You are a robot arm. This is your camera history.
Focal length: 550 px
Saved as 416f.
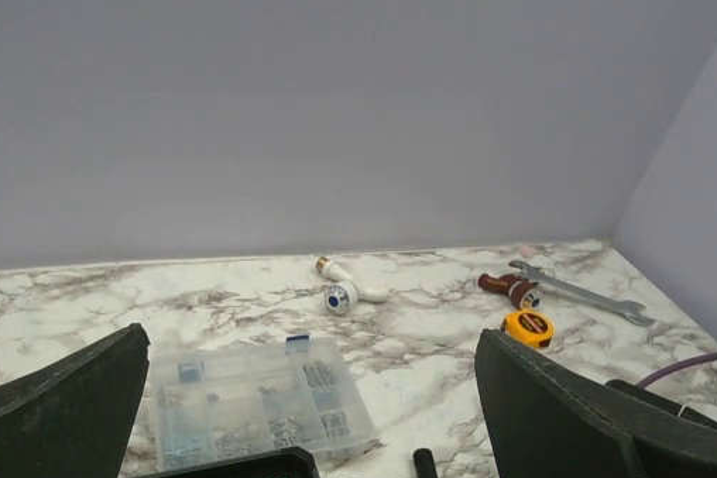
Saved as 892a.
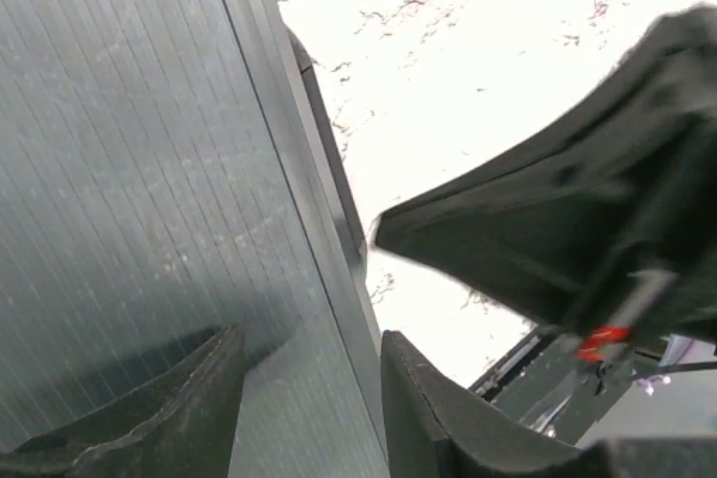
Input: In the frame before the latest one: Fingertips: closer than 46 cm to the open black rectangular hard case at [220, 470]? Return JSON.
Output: {"estimate": true}
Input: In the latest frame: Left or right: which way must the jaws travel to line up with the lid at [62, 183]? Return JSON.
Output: {"estimate": "left"}
